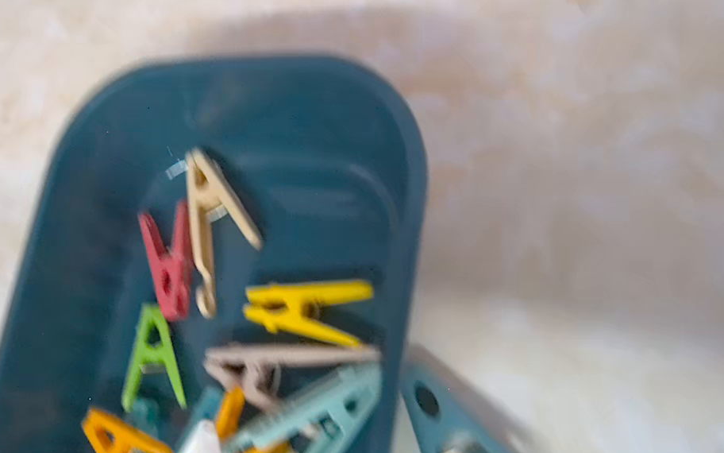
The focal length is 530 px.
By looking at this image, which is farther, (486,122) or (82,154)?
(486,122)

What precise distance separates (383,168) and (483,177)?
0.043 metres

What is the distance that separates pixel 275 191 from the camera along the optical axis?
0.261 metres

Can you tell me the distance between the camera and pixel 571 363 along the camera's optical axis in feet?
0.722

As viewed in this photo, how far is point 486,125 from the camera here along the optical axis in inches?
10.06

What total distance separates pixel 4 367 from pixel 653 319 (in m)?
0.253

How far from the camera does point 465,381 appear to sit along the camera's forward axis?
22.3cm

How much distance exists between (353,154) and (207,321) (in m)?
0.100

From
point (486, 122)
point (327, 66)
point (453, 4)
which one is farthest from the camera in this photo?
point (453, 4)

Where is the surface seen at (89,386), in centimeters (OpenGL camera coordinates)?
(-13.4, -7.3, -23.5)

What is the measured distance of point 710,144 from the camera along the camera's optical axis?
0.238m

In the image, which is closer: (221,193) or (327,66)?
(327,66)

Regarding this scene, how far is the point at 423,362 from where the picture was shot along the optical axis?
0.747 feet

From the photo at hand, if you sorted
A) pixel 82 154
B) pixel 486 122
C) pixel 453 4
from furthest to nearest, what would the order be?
1. pixel 453 4
2. pixel 486 122
3. pixel 82 154

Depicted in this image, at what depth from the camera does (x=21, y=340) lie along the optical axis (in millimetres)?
201

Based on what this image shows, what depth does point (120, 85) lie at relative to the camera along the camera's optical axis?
8.70 inches

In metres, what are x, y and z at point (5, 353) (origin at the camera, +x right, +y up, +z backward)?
(-0.149, -0.049, -0.194)

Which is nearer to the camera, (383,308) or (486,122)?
(383,308)

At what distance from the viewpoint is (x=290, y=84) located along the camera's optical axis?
0.219 meters

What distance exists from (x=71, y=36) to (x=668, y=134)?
0.331 metres

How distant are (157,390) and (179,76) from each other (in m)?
0.136

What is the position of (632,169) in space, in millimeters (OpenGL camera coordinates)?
(99, 19, -240)

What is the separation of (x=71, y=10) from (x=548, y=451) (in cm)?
36.4
